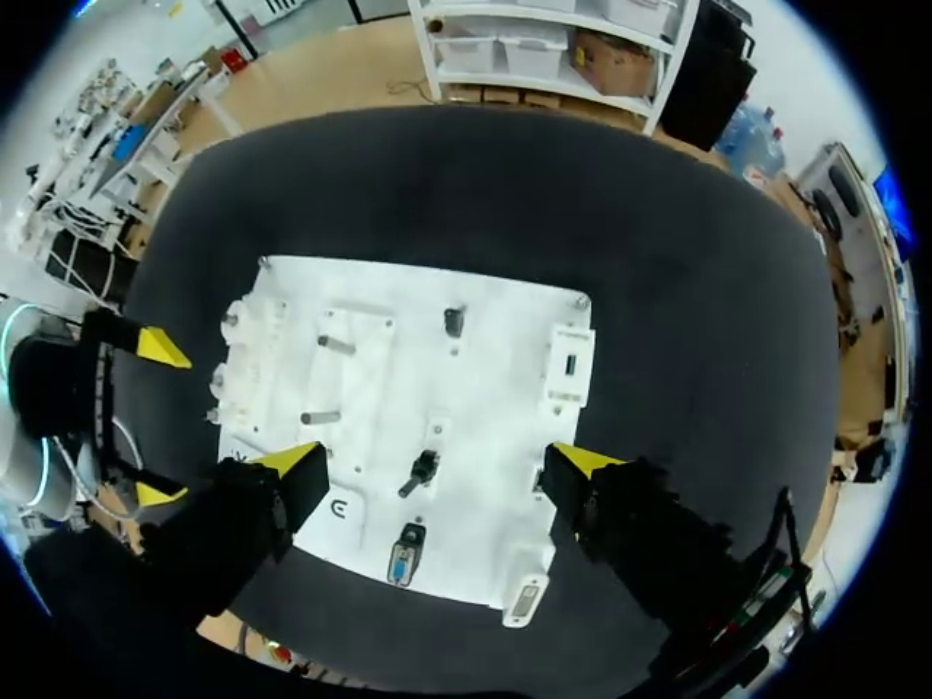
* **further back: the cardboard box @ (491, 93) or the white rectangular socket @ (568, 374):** cardboard box
